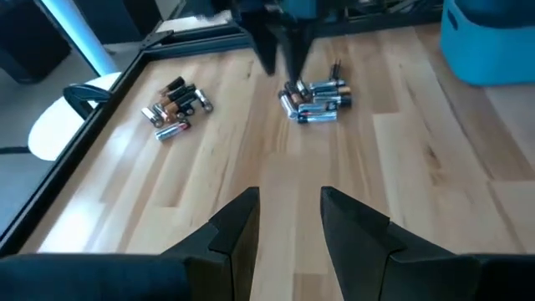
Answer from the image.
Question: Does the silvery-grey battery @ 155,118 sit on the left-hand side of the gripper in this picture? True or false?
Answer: true

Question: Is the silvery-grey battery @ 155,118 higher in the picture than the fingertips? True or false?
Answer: True.

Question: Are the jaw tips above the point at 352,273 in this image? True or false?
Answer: True.

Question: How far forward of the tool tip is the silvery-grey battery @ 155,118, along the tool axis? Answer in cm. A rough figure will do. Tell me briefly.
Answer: Still 30 cm.

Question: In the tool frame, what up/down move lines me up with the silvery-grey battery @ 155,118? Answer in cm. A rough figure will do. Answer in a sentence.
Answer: It's 3 cm down in the gripper's frame.

